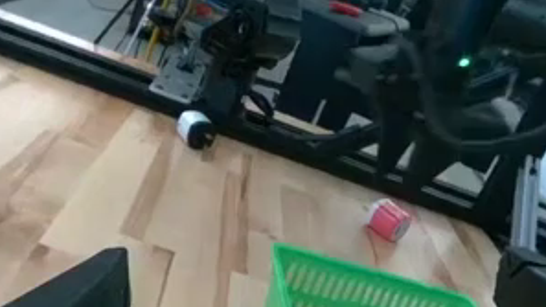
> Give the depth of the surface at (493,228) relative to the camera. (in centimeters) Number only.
73.0
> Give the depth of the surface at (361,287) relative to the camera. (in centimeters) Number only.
39.7
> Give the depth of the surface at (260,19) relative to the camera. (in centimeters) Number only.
63.9
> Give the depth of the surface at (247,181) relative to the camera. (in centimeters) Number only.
60.4
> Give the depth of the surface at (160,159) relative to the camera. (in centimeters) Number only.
57.7
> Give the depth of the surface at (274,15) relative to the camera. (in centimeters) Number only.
63.9
